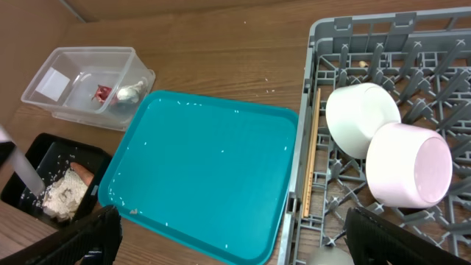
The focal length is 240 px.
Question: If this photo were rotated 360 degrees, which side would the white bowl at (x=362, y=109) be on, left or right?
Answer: Right.

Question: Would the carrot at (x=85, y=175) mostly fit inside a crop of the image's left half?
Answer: Yes.

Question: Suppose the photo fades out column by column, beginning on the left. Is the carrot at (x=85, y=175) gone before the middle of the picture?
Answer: Yes.

